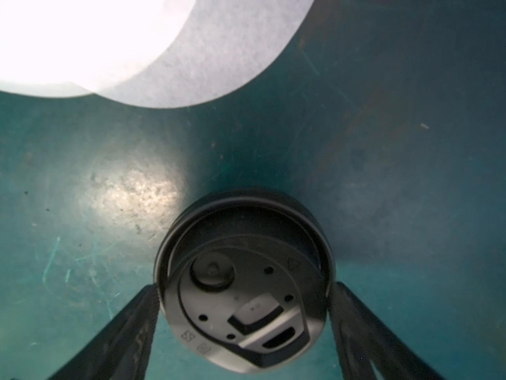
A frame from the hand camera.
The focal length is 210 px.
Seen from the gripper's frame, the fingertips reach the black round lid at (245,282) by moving 3 millimeters to the right, 13 millimeters up and 0 millimeters back.
